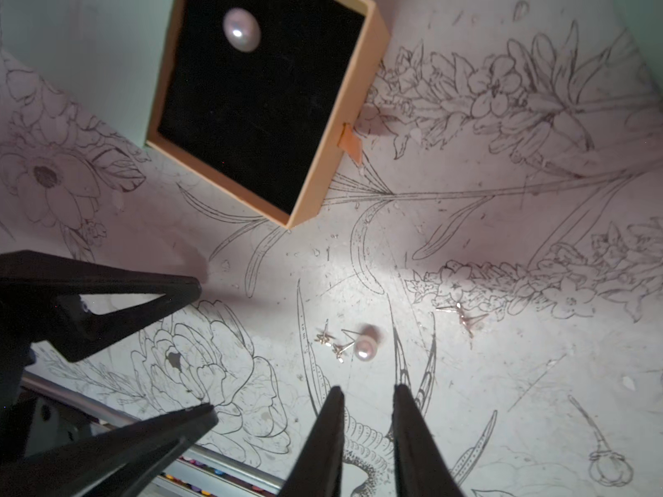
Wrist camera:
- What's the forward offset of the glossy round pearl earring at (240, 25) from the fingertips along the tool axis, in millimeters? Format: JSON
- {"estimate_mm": 75}
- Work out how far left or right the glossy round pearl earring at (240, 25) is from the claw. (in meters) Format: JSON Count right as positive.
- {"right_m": -0.053}
